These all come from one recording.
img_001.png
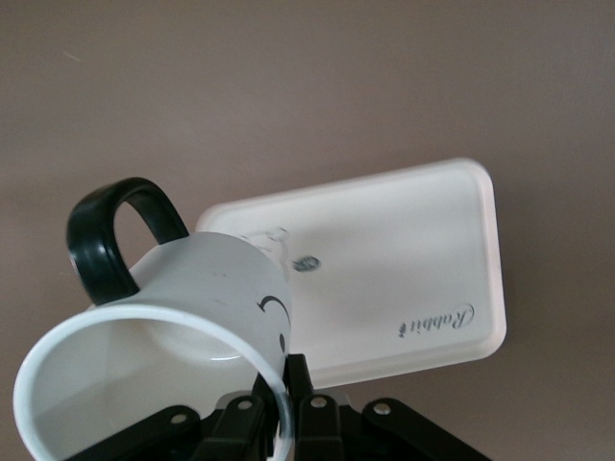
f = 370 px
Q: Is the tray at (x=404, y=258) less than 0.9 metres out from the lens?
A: yes
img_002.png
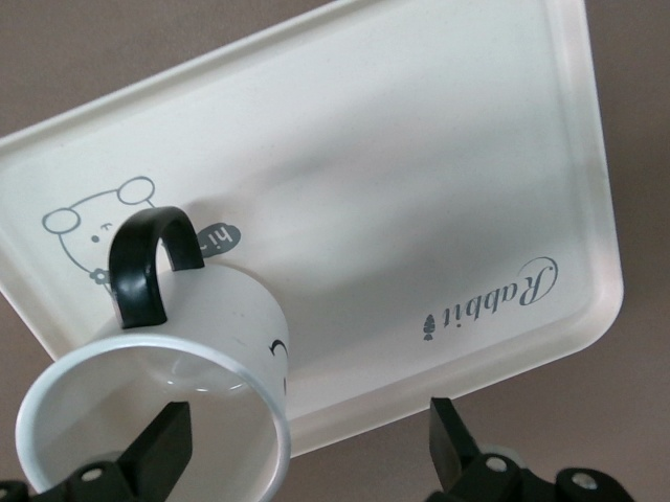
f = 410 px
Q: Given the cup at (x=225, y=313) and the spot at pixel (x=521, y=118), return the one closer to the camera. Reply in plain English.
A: The nearer to the camera, of the cup at (x=225, y=313) and the spot at pixel (x=521, y=118), is the cup at (x=225, y=313).
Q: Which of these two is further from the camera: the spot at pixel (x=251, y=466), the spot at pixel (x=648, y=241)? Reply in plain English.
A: Between the spot at pixel (x=251, y=466) and the spot at pixel (x=648, y=241), the greater distance from the camera belongs to the spot at pixel (x=648, y=241).
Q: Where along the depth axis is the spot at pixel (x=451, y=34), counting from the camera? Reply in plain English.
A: The spot at pixel (x=451, y=34) appears at a camera distance of 0.190 metres.
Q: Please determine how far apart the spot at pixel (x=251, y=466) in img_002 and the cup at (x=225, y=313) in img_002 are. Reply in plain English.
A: A straight line from the spot at pixel (x=251, y=466) in img_002 to the cup at (x=225, y=313) in img_002 would be 0.072 metres long.
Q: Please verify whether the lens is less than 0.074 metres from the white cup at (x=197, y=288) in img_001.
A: no
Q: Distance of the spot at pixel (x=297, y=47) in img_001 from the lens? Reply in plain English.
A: The range from the camera to the spot at pixel (x=297, y=47) in img_001 is 0.361 metres.
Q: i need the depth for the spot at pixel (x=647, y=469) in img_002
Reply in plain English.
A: The depth of the spot at pixel (x=647, y=469) in img_002 is 0.294 metres.
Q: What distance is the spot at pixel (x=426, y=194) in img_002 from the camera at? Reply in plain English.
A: By my estimate, the spot at pixel (x=426, y=194) in img_002 is 0.214 metres from the camera.
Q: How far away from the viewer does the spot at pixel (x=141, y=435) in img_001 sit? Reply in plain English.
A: From where the picture was taken, the spot at pixel (x=141, y=435) in img_001 is about 0.101 metres away.
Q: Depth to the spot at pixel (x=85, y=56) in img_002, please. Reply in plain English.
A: The spot at pixel (x=85, y=56) in img_002 appears at a camera distance of 0.181 metres.
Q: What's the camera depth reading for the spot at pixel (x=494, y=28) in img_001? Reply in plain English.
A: The spot at pixel (x=494, y=28) in img_001 sits 0.360 metres from the camera.
